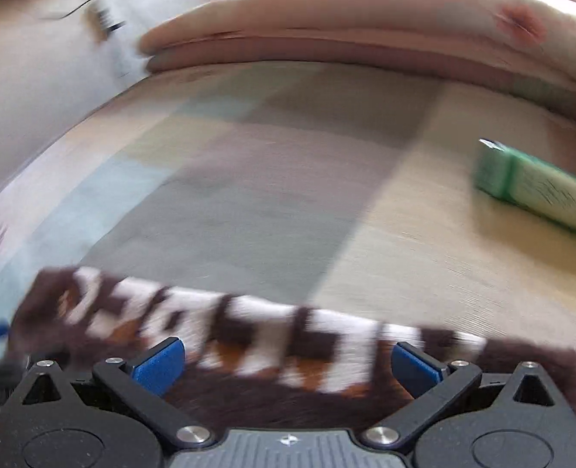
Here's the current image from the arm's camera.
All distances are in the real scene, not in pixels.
(1) I'm wondering how far the spot at pixel (394, 393) is from the spot at pixel (467, 441).
Solution: 10.6 cm
(2) Who's closer to the camera, the spot at pixel (445, 189) or the spot at pixel (269, 33)?
Solution: the spot at pixel (445, 189)
(3) Give me the range from the camera to the spot at pixel (401, 292).
Solution: 20.2 cm
(4) Camera distance of the spot at pixel (394, 393)?
Solution: 14.3 cm
